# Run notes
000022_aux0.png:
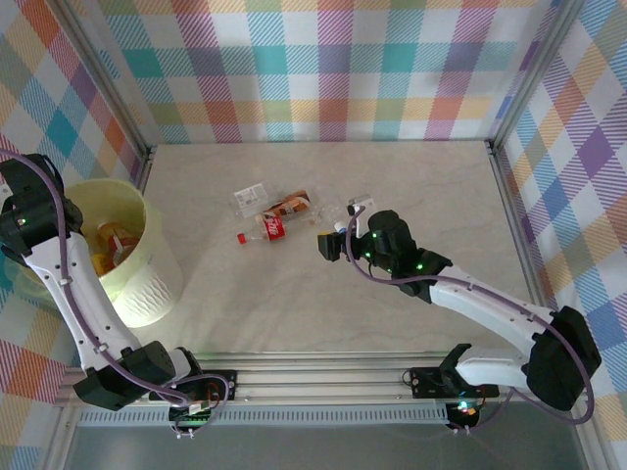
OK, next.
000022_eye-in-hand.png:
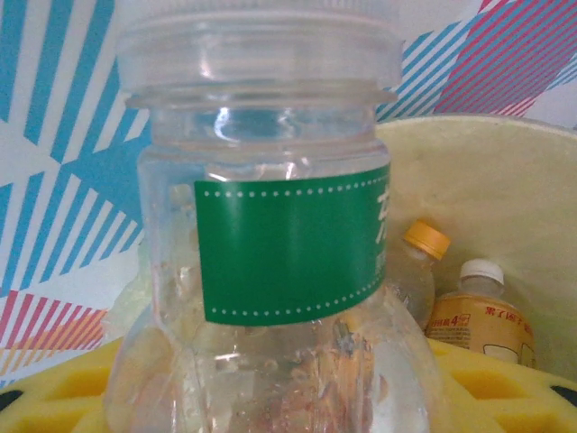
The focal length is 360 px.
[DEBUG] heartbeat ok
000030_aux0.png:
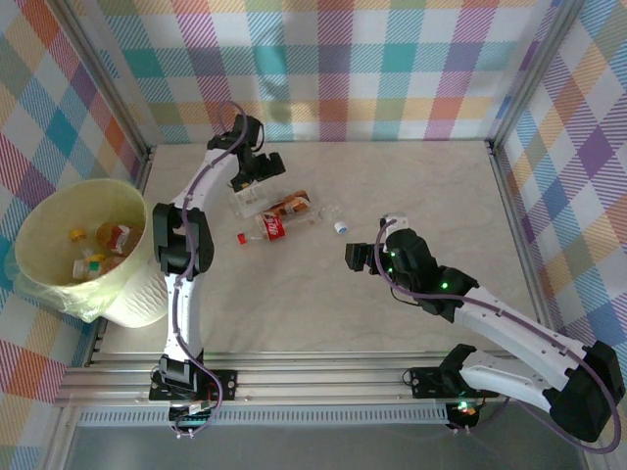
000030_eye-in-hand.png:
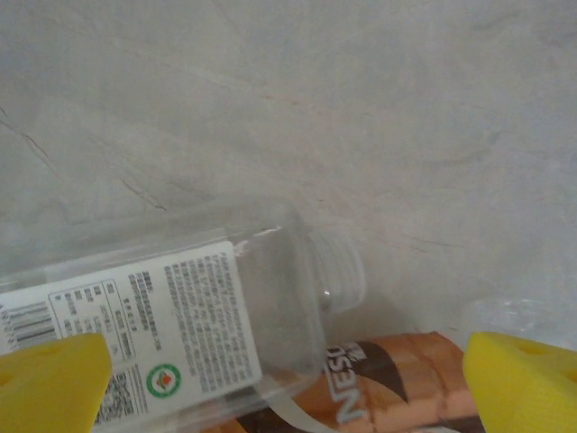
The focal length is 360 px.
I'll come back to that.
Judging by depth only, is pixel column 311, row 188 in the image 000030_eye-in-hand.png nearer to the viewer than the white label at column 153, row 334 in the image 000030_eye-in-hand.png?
nope
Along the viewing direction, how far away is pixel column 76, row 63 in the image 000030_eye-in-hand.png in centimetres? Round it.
approximately 16 centimeters
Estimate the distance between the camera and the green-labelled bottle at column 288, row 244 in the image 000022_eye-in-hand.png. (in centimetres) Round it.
approximately 7 centimeters
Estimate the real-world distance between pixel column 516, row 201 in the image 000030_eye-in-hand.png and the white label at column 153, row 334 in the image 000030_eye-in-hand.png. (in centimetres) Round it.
approximately 24 centimeters
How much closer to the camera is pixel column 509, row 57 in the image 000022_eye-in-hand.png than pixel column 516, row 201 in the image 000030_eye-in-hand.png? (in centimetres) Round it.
6 centimeters
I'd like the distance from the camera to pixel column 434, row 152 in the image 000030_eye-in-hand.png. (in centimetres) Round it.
approximately 22 centimeters
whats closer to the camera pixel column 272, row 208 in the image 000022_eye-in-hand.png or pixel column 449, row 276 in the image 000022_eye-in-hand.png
pixel column 272, row 208 in the image 000022_eye-in-hand.png
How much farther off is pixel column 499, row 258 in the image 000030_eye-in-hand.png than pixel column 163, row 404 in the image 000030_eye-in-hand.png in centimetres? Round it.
approximately 10 centimeters
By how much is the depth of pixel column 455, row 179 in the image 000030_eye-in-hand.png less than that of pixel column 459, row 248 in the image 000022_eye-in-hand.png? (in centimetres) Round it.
4 centimeters
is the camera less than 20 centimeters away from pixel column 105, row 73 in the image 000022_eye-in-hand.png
yep
